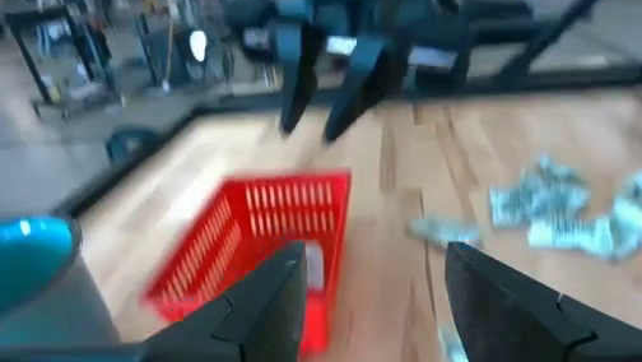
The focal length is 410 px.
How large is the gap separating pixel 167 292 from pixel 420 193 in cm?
25.2

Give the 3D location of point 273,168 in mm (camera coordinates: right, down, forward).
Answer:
(-57, -14, 499)

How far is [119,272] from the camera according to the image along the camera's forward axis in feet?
1.171

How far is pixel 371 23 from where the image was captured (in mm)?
289

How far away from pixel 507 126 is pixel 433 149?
114 mm

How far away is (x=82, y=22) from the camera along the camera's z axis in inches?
149.38

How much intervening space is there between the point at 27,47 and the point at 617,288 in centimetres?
499.8

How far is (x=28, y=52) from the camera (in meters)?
4.078

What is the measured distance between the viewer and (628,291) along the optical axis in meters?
0.260

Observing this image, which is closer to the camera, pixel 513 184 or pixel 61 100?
pixel 513 184

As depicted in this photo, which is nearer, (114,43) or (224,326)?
(224,326)

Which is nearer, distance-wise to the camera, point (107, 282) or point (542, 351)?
point (542, 351)

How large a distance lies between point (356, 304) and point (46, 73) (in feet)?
16.331

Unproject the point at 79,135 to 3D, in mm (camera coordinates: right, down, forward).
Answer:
(-1984, -371, 3475)

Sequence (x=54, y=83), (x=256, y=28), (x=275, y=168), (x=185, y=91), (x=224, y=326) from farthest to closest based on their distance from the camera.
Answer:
(x=54, y=83)
(x=185, y=91)
(x=275, y=168)
(x=256, y=28)
(x=224, y=326)

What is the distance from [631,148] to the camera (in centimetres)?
42.5

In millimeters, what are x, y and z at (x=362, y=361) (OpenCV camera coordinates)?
(25, 108, 244)

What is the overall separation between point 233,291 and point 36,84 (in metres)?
5.321

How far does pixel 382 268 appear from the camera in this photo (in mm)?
316

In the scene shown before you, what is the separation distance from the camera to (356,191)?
42.7 cm

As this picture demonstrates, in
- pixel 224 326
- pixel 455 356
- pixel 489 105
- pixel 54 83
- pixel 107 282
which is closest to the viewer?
pixel 224 326

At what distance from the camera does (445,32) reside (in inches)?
10.40

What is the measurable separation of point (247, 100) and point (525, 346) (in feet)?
2.310
